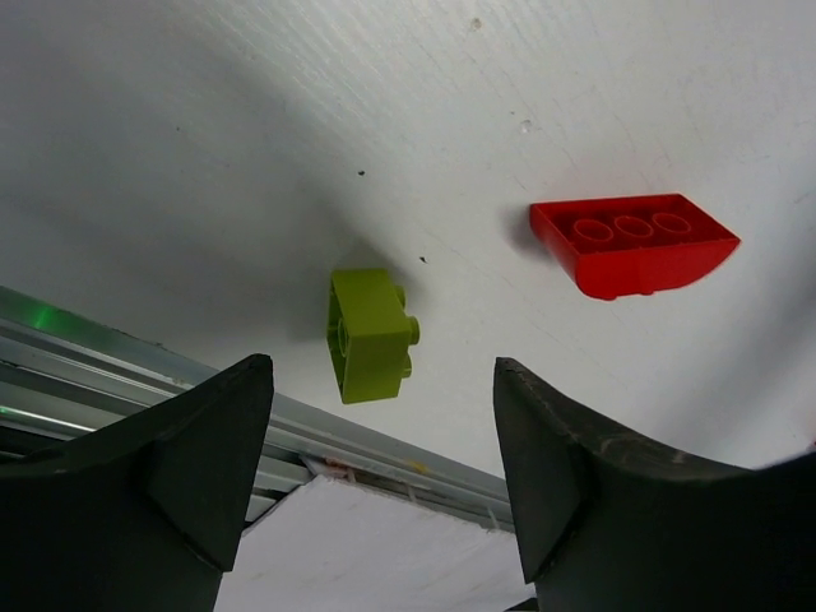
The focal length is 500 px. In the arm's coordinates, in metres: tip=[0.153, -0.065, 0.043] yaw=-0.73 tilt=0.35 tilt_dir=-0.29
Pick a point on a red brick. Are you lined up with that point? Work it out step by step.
Red brick: pixel (634, 242)
Spot straight below the gripper: (375, 354)
Offset right in the image: about 0.090 m
Offset up in the image: about 0.020 m
Image right, in the arm's axes = (cos(yaw), sin(yaw)) = (cos(-0.73), sin(-0.73)) = (0.745, -0.667)
Image up, in the arm's axes = (-sin(yaw), cos(yaw)) = (0.667, 0.745)
Move = offset right * image right + offset up * image up = 0.090 * (0.745, -0.667) + 0.020 * (0.667, 0.745) = (0.080, -0.045) m
New position = tip + move = (0.153, -0.065) + (0.080, -0.045) = (0.233, -0.110) m
Distance to move = sqrt(0.080^2 + (-0.045)^2) = 0.092 m
Lined up (within 0.02 m)? 0.092 >= 0.02, so no
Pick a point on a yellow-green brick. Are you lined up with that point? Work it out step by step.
Yellow-green brick: pixel (372, 334)
Spot straight below the gripper: (375, 354)
Offset right in the image: about 0.000 m
Offset up in the image: about 0.008 m
Image right, in the arm's axes = (cos(yaw), sin(yaw)) = (cos(-0.73), sin(-0.73)) = (0.745, -0.667)
Image up, in the arm's axes = (-sin(yaw), cos(yaw)) = (0.667, 0.745)
Move = offset right * image right + offset up * image up = 0.000 * (0.745, -0.667) + 0.008 * (0.667, 0.745) = (0.005, 0.006) m
New position = tip + move = (0.153, -0.065) + (0.005, 0.006) = (0.158, -0.059) m
Distance to move = sqrt(0.005^2 + 0.006^2) = 0.008 m
Lined up (within 0.02 m)? 0.008 < 0.02, so yes
